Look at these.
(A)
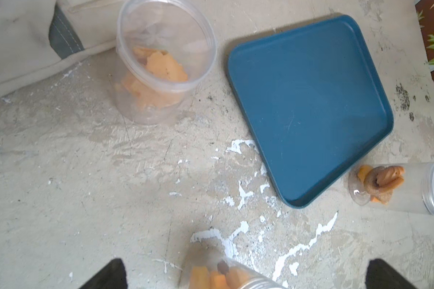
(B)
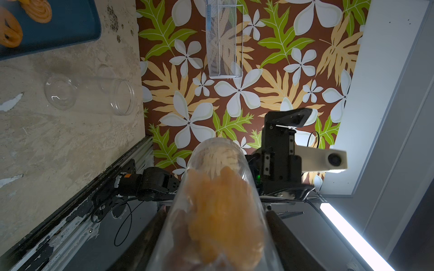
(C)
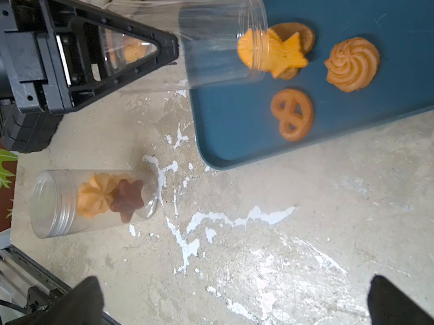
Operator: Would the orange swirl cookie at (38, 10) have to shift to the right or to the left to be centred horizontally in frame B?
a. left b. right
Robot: b
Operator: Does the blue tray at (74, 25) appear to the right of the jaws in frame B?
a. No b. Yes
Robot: a
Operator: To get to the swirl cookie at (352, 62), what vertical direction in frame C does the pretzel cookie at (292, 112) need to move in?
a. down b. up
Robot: b
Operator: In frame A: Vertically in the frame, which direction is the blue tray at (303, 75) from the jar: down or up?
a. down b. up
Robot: b
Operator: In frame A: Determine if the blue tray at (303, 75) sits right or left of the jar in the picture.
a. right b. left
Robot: b
